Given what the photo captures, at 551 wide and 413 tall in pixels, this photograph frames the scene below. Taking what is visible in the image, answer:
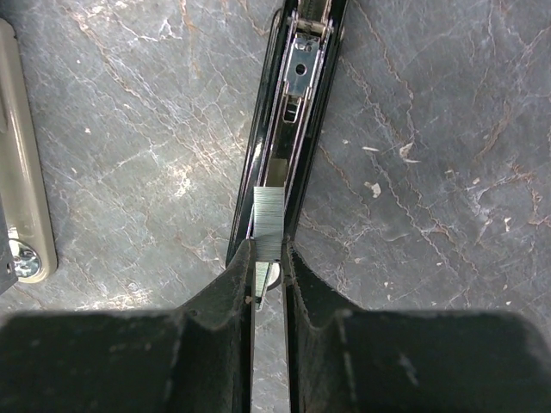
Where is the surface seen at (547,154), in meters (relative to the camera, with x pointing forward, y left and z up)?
(0.166, -0.136, 0.026)

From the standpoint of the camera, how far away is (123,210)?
196 millimetres

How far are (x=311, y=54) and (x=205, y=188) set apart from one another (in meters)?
0.09

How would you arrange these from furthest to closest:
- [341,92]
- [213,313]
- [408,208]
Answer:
[408,208] → [341,92] → [213,313]

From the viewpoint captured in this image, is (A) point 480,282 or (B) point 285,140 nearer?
(B) point 285,140

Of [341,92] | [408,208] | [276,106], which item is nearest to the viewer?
[276,106]

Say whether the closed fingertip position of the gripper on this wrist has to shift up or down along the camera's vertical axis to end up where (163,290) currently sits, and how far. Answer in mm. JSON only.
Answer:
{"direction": "down", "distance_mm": 37}

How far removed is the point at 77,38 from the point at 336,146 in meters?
0.13

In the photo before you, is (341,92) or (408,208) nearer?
(341,92)

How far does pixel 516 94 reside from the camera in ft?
0.51

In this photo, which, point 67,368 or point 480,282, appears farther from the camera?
point 480,282

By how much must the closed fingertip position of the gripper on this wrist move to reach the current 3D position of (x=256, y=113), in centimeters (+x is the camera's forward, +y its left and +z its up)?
(1.0, 0.6, 6.3)

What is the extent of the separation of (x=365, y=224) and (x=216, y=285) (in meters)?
0.12

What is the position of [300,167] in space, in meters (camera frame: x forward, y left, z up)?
(0.161, -0.013, 0.019)

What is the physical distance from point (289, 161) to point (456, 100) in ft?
0.28

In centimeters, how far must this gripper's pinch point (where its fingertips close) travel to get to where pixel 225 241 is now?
5.8

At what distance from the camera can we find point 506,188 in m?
0.17

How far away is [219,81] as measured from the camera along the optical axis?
16.1 centimetres

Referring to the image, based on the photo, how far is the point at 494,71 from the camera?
0.496 feet

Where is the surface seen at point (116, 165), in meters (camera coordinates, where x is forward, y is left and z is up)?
(0.184, 0.086, 0.023)

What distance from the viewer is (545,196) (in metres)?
0.18

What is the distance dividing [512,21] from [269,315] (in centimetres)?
20.2

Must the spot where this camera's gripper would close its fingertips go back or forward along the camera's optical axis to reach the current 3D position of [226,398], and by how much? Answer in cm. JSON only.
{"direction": "back", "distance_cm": 8.6}

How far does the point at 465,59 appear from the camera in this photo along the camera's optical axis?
0.492ft

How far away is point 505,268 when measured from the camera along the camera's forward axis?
0.20 m

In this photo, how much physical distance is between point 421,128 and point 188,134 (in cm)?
11.7

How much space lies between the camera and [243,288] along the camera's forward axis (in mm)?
93
